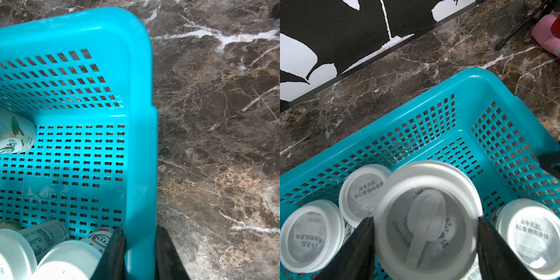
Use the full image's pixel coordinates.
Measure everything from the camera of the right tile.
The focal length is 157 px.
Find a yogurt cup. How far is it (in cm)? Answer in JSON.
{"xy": [427, 192], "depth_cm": 9.7}
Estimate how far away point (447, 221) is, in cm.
9.5
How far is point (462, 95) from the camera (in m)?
0.213
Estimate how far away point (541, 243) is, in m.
0.166
